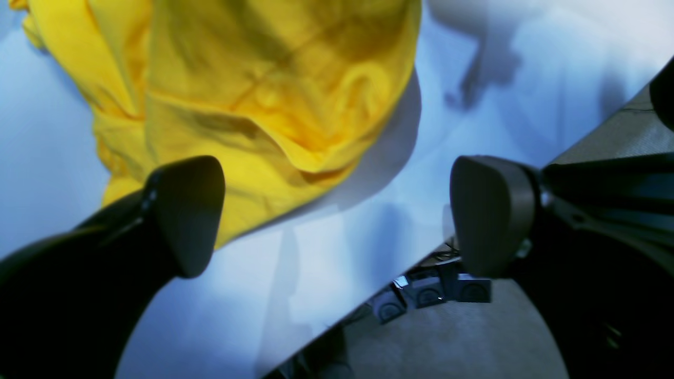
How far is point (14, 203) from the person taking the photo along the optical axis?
239mm

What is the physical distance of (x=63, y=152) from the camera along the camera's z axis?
22.1cm

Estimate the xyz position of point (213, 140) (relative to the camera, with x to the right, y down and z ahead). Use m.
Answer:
(-0.081, -0.033, 0.180)

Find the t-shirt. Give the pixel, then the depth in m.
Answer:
(264, 95), 0.170 m

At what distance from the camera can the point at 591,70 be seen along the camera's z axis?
134 mm

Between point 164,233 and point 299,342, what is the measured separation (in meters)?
0.14

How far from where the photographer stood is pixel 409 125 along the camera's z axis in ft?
0.51

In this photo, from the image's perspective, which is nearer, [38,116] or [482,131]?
[482,131]

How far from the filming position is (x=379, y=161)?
160mm

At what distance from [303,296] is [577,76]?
18.5 cm

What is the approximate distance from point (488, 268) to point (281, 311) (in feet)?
0.47

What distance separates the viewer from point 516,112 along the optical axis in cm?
14.2

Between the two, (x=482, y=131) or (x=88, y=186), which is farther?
(x=88, y=186)

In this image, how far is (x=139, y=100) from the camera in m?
0.20

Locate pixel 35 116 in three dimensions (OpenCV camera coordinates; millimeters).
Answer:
(-252, -63, 229)

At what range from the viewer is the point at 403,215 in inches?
6.22

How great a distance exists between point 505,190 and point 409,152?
0.10 metres
